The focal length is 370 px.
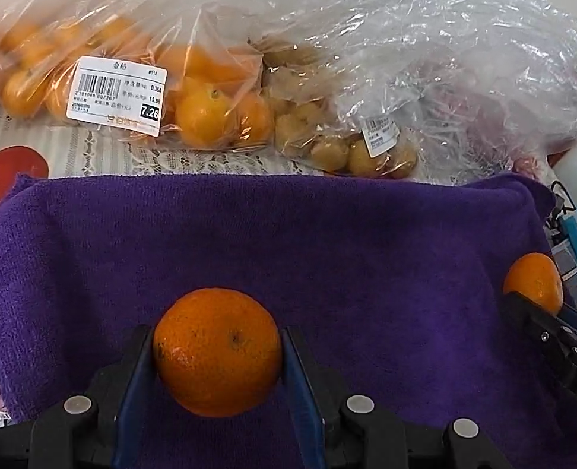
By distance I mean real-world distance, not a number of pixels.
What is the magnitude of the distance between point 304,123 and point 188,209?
0.097 meters

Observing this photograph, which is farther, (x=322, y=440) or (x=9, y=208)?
(x=9, y=208)

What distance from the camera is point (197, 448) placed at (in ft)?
0.383

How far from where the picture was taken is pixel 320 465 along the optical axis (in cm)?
6.4

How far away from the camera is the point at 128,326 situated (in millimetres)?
127

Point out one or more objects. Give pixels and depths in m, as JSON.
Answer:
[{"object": "purple towel", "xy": [254, 258], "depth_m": 0.163}]

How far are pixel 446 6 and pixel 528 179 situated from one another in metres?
0.166

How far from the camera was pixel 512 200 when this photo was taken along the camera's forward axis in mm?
244

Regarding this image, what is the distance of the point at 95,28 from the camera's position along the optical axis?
0.152m

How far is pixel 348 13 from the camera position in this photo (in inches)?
7.73

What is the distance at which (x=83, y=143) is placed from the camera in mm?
174

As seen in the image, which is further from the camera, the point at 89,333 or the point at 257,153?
the point at 257,153

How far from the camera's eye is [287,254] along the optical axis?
0.172 metres

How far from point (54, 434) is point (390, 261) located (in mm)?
179

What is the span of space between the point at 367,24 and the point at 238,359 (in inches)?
7.90

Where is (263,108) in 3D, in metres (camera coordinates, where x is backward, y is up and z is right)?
(-0.202, 0.073, -0.012)

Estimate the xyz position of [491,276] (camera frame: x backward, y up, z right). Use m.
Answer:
(-0.227, -0.028, 0.144)

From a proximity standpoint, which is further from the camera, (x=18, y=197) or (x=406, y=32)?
(x=406, y=32)
